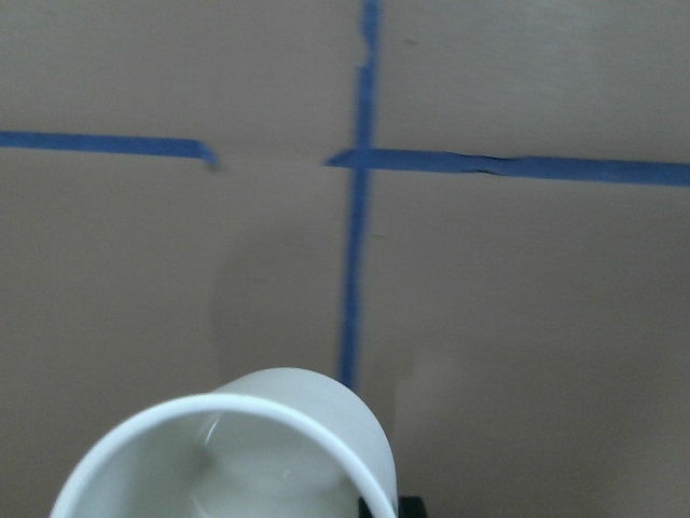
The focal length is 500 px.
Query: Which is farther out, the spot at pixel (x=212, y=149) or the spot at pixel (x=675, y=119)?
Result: the spot at pixel (x=212, y=149)
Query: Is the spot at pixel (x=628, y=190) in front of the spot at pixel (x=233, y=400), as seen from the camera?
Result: no
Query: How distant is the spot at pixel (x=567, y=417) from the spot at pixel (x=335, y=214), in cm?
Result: about 14.3 cm
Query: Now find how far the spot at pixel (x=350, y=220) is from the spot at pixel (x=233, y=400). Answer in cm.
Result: about 11.8 cm
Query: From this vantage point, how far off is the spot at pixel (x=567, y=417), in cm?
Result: about 22.4 cm
